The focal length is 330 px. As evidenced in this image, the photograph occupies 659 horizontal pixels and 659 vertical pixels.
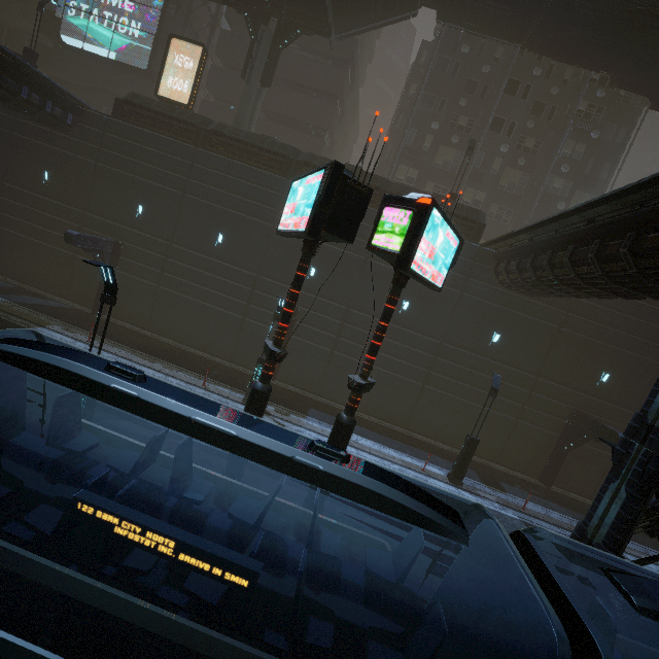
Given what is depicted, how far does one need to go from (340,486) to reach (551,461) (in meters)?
21.6

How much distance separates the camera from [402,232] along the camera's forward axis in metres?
6.88

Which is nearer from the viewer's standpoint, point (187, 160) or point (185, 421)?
point (185, 421)

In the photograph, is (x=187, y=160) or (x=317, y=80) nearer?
(x=187, y=160)

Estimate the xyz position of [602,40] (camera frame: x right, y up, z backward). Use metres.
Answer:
(16.53, 17.46, -19.92)

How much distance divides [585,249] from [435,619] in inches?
478

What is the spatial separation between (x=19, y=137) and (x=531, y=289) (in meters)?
32.0

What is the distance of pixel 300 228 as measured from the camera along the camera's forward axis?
730cm

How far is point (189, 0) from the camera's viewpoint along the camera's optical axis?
29.6 metres

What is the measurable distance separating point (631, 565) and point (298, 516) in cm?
766

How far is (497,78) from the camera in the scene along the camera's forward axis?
92.1 ft

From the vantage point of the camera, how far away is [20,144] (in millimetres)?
20984

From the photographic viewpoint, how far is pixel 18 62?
54.9 feet

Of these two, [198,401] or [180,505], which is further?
[180,505]

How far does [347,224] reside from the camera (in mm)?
7152

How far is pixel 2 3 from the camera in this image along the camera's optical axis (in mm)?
35156

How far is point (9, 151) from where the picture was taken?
21.4 meters

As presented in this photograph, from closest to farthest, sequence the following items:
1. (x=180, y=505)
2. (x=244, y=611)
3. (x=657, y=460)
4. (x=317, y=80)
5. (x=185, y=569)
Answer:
(x=244, y=611) → (x=185, y=569) → (x=180, y=505) → (x=657, y=460) → (x=317, y=80)

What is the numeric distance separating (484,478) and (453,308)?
9545 millimetres

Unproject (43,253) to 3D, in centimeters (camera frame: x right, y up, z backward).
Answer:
(-1878, 497, -2166)

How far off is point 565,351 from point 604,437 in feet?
16.2

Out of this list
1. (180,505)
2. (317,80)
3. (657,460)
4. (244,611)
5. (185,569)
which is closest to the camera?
(244,611)

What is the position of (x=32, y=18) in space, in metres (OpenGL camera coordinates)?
(-31.61, 33.15, -35.06)
